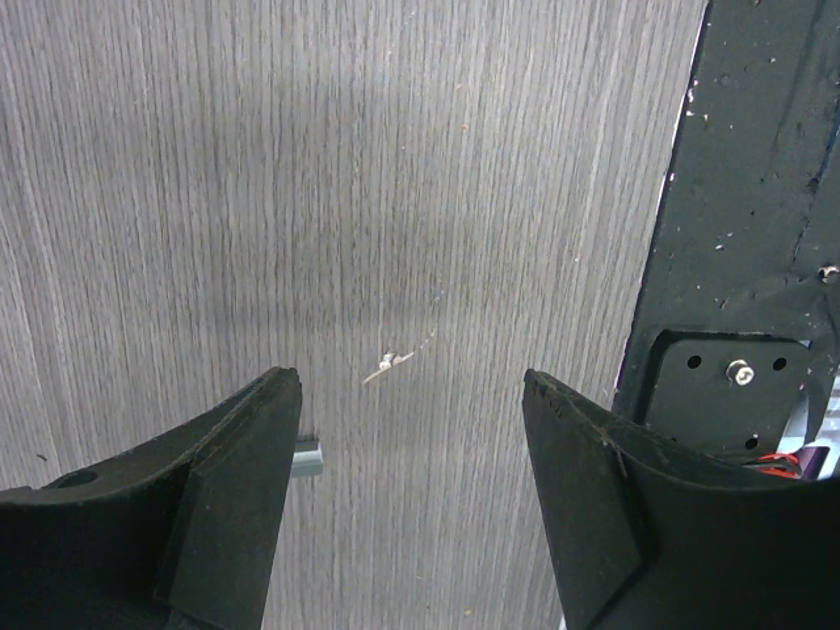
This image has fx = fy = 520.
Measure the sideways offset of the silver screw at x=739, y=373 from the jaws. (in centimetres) Right 14.4 cm
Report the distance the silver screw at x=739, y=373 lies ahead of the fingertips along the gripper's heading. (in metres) 0.043 m
